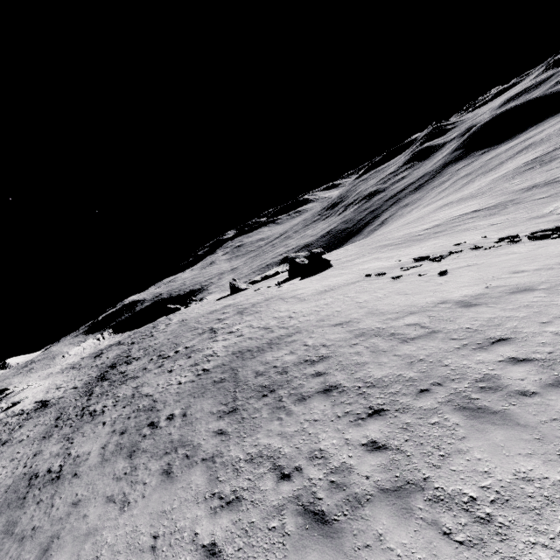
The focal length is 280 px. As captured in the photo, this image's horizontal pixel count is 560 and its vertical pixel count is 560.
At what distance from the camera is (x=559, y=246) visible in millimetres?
15125

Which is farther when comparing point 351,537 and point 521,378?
point 521,378

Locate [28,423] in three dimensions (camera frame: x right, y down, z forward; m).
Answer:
(-25.20, 14.33, 28.05)

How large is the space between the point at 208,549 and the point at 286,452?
2.55 m

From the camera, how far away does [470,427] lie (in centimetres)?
580

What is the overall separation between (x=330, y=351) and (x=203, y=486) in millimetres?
6400

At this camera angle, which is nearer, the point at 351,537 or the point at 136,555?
the point at 351,537

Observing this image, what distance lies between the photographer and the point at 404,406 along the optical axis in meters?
7.12

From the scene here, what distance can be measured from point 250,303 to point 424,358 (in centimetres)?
2198

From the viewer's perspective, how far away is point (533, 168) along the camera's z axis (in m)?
52.6

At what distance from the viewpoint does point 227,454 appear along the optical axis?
8641 mm

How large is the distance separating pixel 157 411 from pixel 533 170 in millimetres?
69813

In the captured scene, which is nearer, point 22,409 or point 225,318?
point 225,318

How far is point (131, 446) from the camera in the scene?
40.2 ft

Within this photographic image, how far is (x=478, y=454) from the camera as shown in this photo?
522cm

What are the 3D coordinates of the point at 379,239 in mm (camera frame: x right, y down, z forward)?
(17978, -7366, 50688)

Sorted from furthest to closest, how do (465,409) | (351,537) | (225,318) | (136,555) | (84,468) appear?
1. (225,318)
2. (84,468)
3. (136,555)
4. (465,409)
5. (351,537)

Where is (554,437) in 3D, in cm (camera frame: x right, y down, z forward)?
(482, 278, 492)

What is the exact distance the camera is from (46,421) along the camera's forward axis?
82.1ft

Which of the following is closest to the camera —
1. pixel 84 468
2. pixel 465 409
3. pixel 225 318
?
pixel 465 409

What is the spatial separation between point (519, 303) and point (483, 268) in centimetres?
610

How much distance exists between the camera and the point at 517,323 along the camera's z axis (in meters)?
8.38

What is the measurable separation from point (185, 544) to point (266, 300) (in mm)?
21144
